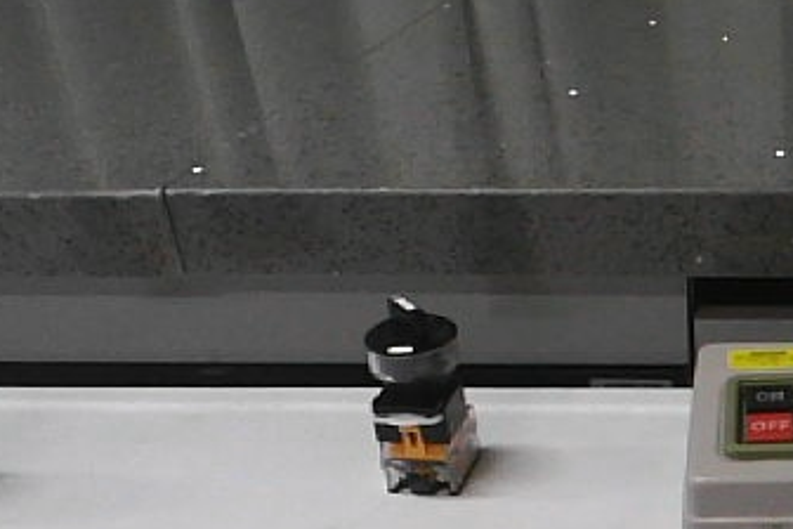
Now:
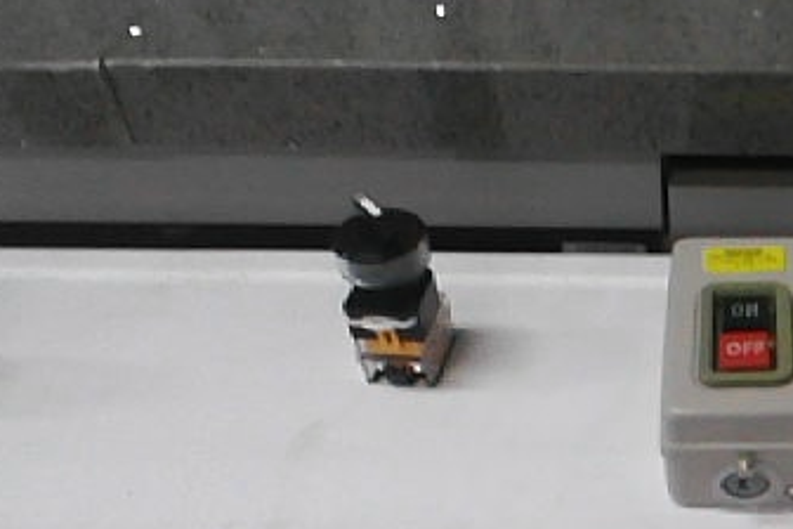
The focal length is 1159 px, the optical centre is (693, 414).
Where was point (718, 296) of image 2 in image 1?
[743, 385]
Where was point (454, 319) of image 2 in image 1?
[480, 437]
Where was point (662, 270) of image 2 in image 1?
[687, 395]
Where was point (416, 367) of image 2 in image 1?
[439, 474]
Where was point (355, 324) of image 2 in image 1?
[381, 422]
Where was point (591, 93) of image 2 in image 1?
[621, 216]
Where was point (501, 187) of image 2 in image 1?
[532, 320]
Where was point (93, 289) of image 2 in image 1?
[127, 415]
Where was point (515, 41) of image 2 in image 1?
[551, 174]
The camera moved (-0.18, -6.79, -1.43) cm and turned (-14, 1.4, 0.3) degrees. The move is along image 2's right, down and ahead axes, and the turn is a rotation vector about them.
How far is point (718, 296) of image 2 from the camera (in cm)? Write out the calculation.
Same point in image 1: (743, 385)
Lens distortion: small
Without the rotation = (743, 385) rotated by (14, -1.4, -0.3) degrees = (715, 94)
Shift in y = 94 − 296 = -202 px
Pixels from centre = 94 − 414 = -320 px
Depth = (focal length × move down − pixels from centre × move ahead) ÷ shift = (1159 × (-6.79) − (-320) × (-1.43)) ÷ (-202) = (-7869.61 − 457.6) ÷ (-202) = -8327.21 ÷ (-202) = 41.2 cm
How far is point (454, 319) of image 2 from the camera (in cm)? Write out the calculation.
Same point in image 1: (480, 437)
Lens distortion: small
Without the rotation = (480, 437) rotated by (14, -1.4, -0.3) degrees = (444, 150)
Shift in y = 150 − 319 = -169 px
Pixels from centre = 150 − 414 = -264 px
Depth = (focal length × move down − pixels from centre × move ahead) ÷ shift = (1159 × (-6.79) − (-264) × (-1.43)) ÷ (-169) = (-7869.61 − 377.52) ÷ (-169) = -8247.13 ÷ (-169) = 48.8 cm
